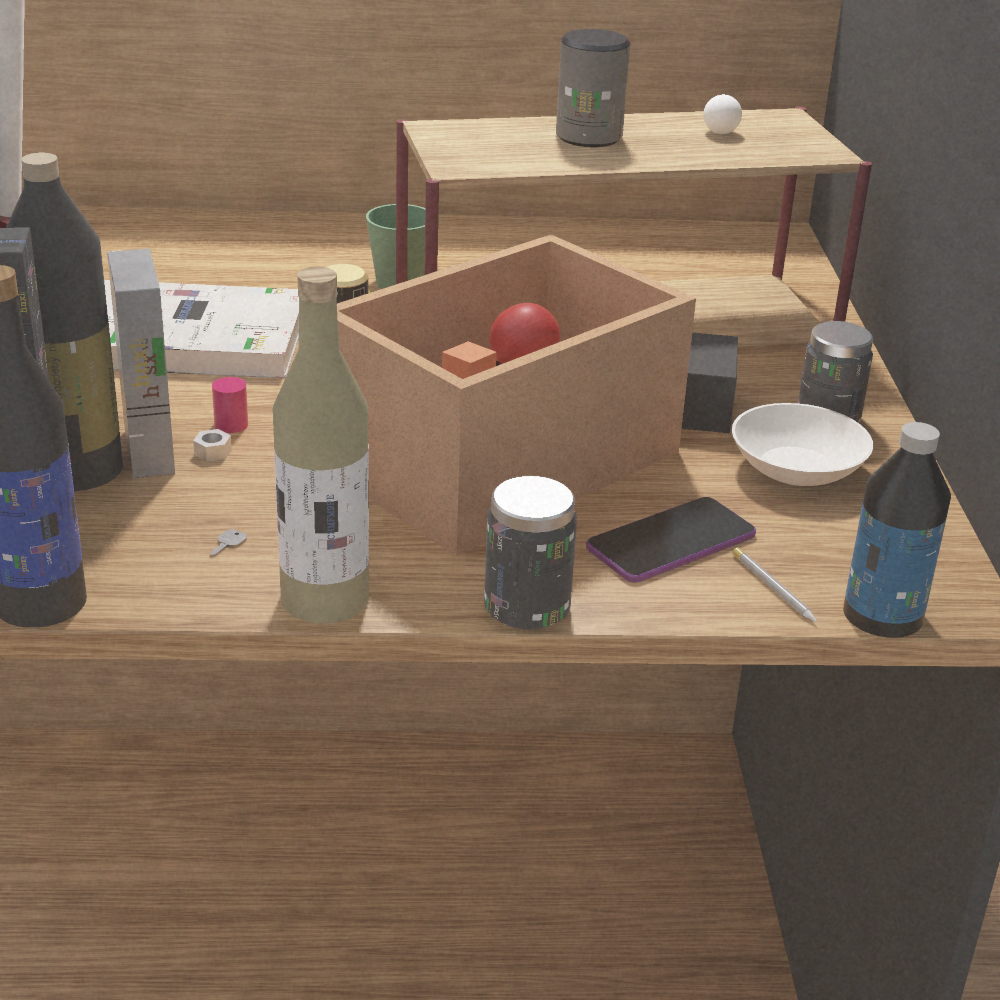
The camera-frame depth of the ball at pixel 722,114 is 1.73 m.
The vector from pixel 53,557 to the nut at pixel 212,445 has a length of 0.29 m.
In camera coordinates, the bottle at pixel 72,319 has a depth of 1.40 m.
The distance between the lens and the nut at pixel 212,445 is 1.53 m.
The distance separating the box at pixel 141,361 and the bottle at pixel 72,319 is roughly 0.08 m.
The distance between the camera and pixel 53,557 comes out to 1.28 m.
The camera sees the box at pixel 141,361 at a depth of 1.45 m.
